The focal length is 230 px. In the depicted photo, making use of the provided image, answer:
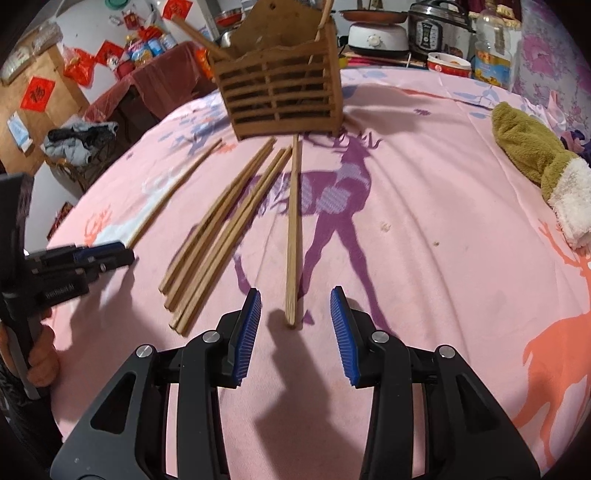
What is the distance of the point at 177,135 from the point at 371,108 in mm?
357

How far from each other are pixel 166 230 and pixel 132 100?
6.179 feet

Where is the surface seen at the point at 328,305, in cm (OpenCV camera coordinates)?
(1.9, 4.0, 12.7)

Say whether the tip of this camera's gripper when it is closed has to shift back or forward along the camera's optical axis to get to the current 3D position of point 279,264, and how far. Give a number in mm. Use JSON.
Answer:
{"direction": "forward", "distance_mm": 22}

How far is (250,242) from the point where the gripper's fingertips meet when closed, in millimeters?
61

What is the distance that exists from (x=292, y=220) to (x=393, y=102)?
0.887 feet

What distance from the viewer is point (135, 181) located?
295 millimetres

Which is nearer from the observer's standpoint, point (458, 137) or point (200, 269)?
point (200, 269)

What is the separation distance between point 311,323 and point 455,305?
0.088 meters

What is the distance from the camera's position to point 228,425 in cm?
9.0

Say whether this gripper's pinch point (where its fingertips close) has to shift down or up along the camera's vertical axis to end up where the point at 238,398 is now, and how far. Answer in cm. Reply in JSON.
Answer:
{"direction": "down", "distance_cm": 5.4}

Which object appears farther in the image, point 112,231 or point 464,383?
point 112,231

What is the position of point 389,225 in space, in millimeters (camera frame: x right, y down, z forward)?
(65, -7, 149)

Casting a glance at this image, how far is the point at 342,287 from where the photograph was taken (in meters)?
0.131

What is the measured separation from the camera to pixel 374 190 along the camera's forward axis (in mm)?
173

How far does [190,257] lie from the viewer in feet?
0.548

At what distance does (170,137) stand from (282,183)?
1.099 ft

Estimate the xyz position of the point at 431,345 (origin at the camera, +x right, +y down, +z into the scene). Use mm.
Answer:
(73, 59, 97)

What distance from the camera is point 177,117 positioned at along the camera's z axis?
498mm

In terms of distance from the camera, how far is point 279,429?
0.282 ft

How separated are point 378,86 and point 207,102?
0.420 m

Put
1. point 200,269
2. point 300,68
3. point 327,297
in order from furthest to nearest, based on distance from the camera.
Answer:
point 300,68 → point 200,269 → point 327,297

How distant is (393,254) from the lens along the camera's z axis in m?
0.136

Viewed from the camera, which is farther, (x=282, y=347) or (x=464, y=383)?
(x=282, y=347)

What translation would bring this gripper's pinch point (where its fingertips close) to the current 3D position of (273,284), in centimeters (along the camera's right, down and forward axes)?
(-1.6, -0.5, 1.3)

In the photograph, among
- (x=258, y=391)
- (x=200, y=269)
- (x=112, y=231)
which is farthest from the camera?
(x=112, y=231)

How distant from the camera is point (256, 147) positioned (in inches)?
10.23
